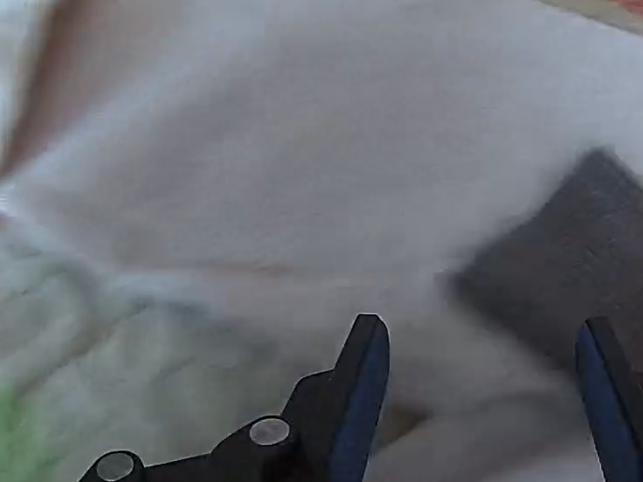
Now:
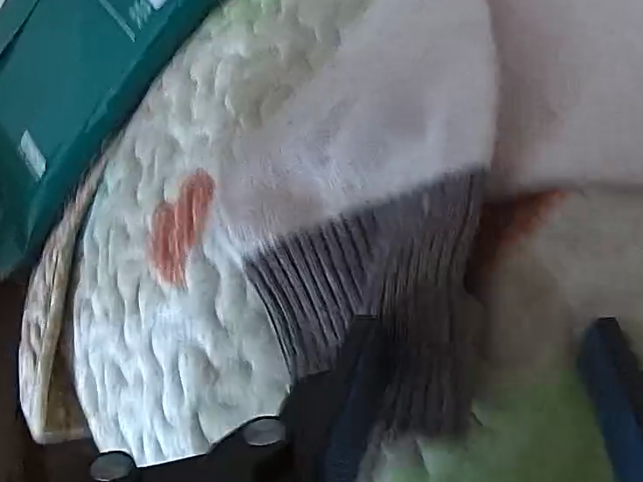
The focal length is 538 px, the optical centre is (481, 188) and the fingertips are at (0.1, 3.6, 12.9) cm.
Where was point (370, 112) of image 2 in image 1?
out of view
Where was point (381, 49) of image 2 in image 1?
out of view
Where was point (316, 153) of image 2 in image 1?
out of view
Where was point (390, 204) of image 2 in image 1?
out of view
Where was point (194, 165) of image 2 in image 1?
out of view
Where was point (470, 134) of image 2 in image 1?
out of view
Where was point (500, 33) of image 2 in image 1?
[52, 67]
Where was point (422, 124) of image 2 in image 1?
out of view
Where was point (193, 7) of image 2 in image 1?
out of view
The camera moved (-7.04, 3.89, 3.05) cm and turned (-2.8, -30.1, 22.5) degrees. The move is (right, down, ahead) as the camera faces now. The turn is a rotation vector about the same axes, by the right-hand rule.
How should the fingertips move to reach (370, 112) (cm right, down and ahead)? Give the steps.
Match in image 1: out of view, so can't triangulate
Depth ≈ 15.3 cm
Right of the camera = (x − centre x) × depth ÷ focal length = (370 − 481) × 15.3 ÷ 538 = -3.2 cm
Down from the camera = (y − centre y) × depth ÷ focal length = (112 − 188) × 15.3 ÷ 538 = -2.2 cm
From the fingertips = (right, down, depth) − fingertips = (-3.2, -2.2, 15.3) − (0.1, 3.6, 12.9) = (-3.3, -5.8, 2.4) cm
Is that point where the fingertips would close? no
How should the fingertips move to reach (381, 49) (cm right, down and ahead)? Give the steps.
Match in image 1: out of view, so can't triangulate
Depth ≈ 16.4 cm
Right of the camera ≈ -3.2 cm
Down from the camera ≈ -4.4 cm
From the fingertips = (right, down, depth) − fingertips = (-3.2, -4.4, 16.4) − (0.1, 3.6, 12.9) = (-3.3, -8.0, 3.5) cm
Is that point where the fingertips would close? no
